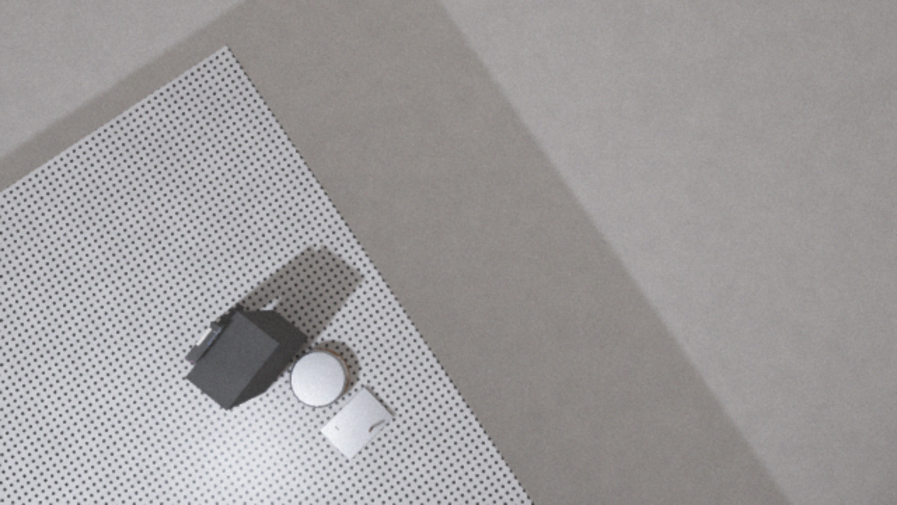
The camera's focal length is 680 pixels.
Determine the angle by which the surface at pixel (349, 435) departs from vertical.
approximately 90 deg
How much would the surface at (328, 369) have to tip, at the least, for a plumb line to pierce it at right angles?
approximately 0 deg
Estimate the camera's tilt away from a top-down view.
approximately 4 deg
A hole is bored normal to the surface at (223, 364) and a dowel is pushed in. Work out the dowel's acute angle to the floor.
approximately 90 deg
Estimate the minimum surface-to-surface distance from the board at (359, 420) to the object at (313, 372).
approximately 0.5 inches
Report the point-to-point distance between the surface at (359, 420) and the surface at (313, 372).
approximately 4.0 inches
